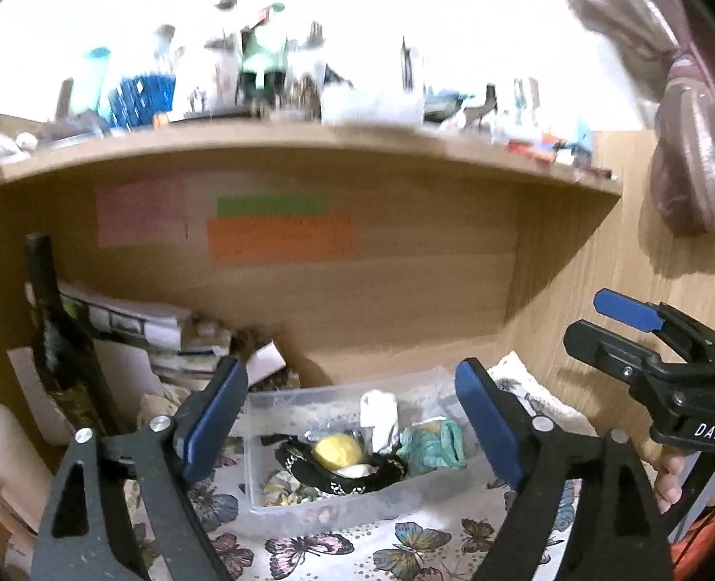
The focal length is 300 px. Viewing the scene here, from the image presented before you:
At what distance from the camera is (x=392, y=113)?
0.518 ft

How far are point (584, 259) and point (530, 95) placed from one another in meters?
0.27

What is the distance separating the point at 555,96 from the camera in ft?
1.18

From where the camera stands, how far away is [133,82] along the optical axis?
0.453 feet

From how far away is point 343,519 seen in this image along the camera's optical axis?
210mm

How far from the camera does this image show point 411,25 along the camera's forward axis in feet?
0.96

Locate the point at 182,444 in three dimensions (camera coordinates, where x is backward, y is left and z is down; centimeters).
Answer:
(-6.3, 4.7, 4.2)

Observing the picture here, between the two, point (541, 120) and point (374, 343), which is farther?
point (374, 343)

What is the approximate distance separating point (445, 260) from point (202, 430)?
45.3 cm

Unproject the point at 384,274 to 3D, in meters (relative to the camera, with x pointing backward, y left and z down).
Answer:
(-0.451, -0.040, -0.024)

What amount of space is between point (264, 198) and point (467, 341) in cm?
43.4

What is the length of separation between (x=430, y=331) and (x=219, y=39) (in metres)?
0.50

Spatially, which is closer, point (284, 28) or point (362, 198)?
point (284, 28)

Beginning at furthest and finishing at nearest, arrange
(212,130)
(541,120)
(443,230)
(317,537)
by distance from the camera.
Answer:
(443,230), (541,120), (317,537), (212,130)

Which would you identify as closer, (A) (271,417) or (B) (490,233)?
(A) (271,417)

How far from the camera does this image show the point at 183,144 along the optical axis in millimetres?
144

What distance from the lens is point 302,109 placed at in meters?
0.18

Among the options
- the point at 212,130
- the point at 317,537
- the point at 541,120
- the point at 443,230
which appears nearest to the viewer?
the point at 212,130

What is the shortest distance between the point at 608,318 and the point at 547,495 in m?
0.42

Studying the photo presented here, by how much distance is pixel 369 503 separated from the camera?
0.21 meters

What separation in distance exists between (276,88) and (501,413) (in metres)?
0.28

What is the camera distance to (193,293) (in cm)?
37.5

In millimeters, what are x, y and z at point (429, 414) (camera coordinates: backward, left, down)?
(-394, -102, 175)
